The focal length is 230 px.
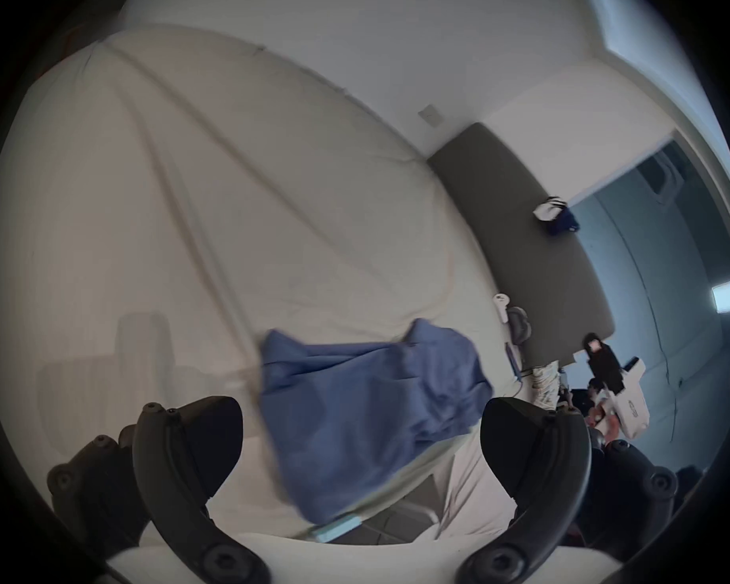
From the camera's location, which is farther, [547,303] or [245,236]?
[547,303]

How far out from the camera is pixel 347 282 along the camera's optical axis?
314 mm

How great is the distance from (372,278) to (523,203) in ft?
3.482

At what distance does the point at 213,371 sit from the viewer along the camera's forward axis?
0.515 ft

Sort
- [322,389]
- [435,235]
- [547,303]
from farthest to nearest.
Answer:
[547,303], [435,235], [322,389]

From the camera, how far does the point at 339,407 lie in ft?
0.680

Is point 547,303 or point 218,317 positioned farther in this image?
point 547,303

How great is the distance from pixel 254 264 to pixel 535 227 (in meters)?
1.176

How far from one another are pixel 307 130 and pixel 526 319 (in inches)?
42.07

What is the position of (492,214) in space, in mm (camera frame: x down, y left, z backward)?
(-416, -688, -1044)

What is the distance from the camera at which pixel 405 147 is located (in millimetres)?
1079

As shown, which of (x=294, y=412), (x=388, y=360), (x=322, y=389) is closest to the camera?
(x=294, y=412)

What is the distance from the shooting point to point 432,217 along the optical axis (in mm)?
731

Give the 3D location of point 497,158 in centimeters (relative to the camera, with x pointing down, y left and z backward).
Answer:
(-78.1, -77.4, -102.1)

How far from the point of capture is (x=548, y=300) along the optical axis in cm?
79.9

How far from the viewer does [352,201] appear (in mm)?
426

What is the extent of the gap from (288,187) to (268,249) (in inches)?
5.25

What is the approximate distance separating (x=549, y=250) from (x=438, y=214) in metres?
0.580

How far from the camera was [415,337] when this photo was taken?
0.335 m

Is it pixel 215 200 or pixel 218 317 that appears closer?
pixel 218 317

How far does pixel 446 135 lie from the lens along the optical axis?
1.265 m

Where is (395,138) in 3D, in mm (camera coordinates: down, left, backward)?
(-847, -171, -1056)

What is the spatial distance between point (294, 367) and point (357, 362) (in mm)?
72
